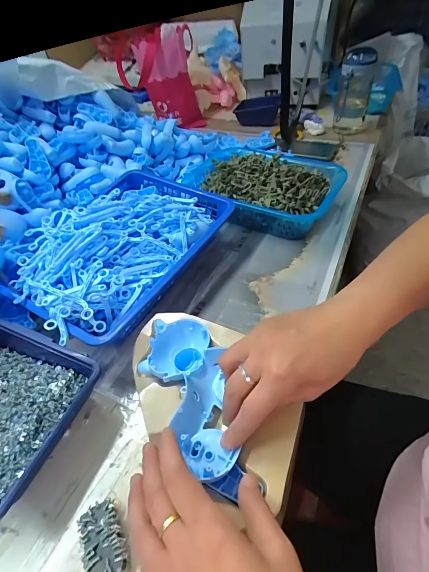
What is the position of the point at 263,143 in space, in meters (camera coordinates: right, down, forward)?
(0.115, -0.335, 0.731)

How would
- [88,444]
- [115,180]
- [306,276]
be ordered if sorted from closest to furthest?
[88,444] → [306,276] → [115,180]

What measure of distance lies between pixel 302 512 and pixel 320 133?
0.81 meters

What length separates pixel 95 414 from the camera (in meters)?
0.34

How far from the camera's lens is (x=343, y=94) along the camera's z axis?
72.8cm

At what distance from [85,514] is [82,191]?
0.47 m

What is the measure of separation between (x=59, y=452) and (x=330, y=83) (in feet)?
3.35

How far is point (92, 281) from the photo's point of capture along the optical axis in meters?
0.38

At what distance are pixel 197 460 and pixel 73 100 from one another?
70.6 cm

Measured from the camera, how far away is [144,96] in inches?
42.50

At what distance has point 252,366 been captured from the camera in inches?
9.84

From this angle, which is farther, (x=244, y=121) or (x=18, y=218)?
(x=244, y=121)

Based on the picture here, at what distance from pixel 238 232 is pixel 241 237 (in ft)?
0.05

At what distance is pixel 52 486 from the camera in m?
0.29

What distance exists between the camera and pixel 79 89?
609mm

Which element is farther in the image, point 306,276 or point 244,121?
point 244,121

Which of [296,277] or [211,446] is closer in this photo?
[211,446]

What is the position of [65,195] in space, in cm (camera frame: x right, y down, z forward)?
(-27.1, -16.4, 56.5)

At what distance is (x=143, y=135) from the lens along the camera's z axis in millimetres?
650

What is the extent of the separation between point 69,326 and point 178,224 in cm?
20.6

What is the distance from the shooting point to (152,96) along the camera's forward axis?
3.039ft

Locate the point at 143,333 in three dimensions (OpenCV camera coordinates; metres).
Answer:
(-0.079, 0.053, 0.348)

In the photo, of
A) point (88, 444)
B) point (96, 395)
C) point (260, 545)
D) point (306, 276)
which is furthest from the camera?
point (306, 276)
